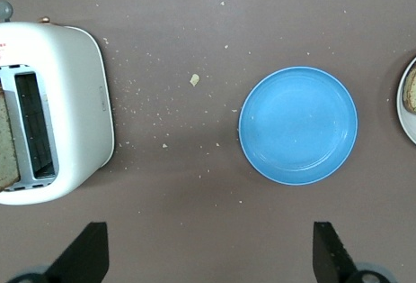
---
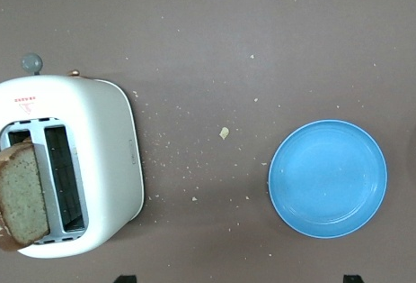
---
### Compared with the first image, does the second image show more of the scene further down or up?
Up.

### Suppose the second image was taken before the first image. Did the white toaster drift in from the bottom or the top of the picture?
The bottom.

